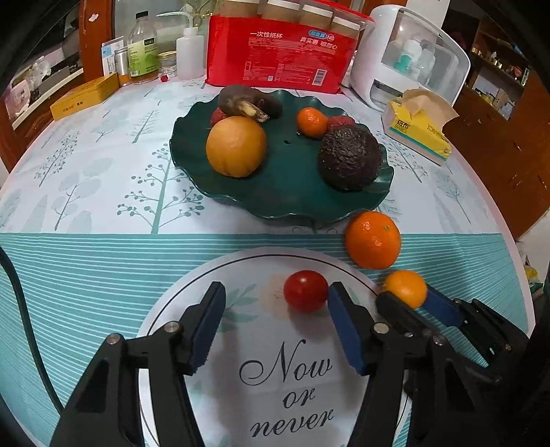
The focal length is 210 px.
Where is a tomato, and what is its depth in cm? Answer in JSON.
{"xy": [305, 291], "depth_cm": 11.7}
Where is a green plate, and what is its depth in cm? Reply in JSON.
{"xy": [285, 195], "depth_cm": 17.7}
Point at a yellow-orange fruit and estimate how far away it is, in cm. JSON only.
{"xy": [235, 146], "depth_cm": 15.1}
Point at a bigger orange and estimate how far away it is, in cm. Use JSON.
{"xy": [373, 239], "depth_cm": 13.5}
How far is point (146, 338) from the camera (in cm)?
7.0
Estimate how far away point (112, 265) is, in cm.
12.4
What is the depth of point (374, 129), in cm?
31.1
